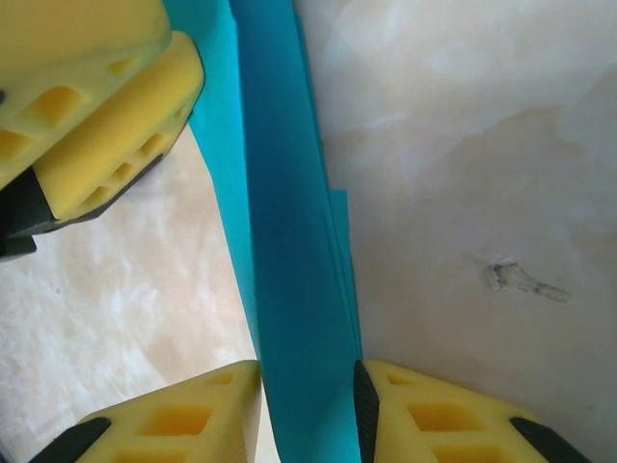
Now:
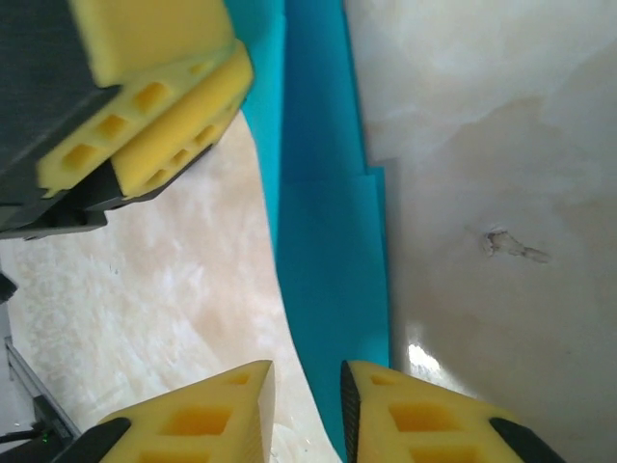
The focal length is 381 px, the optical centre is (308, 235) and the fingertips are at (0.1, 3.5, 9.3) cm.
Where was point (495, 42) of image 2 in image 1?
[503, 40]
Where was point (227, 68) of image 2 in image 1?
[170, 65]
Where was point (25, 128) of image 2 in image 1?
out of view
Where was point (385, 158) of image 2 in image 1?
[369, 172]
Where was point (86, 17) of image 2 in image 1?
out of view
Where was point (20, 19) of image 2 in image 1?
out of view
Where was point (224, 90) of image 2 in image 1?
[169, 91]
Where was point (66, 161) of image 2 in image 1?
out of view
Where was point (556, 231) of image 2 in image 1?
[577, 266]
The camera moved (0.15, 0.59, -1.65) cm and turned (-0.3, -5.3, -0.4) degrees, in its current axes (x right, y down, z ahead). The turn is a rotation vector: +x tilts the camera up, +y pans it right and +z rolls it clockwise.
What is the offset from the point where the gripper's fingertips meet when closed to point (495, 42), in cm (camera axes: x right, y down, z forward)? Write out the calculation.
Same point in image 1: (503, 40)
Lens distortion: small
With the camera's turn undone = (503, 40) rotated by (0.3, 5.3, 0.4) degrees = (552, 28)
Parallax in x = 552 - 495 = 57 px
Pixels from centre = 552 - 308 = 244 px
Depth = (focal length * move right - pixels from centre * move ahead) / parallax = (381 * 0.15 - 244 * (-1.65)) / 57 = (57.15 - (-402.6)) / 57 = 459.75 / 57 = 8.1 cm
Right of the camera = (x - centre x) * depth / focal length = (495 - 308) * 8.1 / 381 = 4.0 cm
Down from the camera = (y - centre y) * depth / focal length = (42 - 235) * 8.1 / 381 = -4.1 cm
From the fingertips = (right, down, depth) - fingertips = (4.0, -4.1, 8.1) - (0.1, 3.5, 9.3) = (3.9, -7.6, -1.2) cm
Between the fingers? no
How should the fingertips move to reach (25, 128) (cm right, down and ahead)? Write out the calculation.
Same point in image 1: out of view, so can't triangulate
Depth: about 7.6 cm
Right of the camera = (x - centre x) * depth / focal length = (25 - 308) * 7.6 / 381 = -5.6 cm
Down from the camera = (y - centre y) * depth / focal length = (128 - 235) * 7.6 / 381 = -2.1 cm
From the fingertips = (right, down, depth) - fingertips = (-5.6, -2.1, 7.6) - (0.1, 3.5, 9.3) = (-5.7, -5.6, -1.7) cm
Between the fingers? no
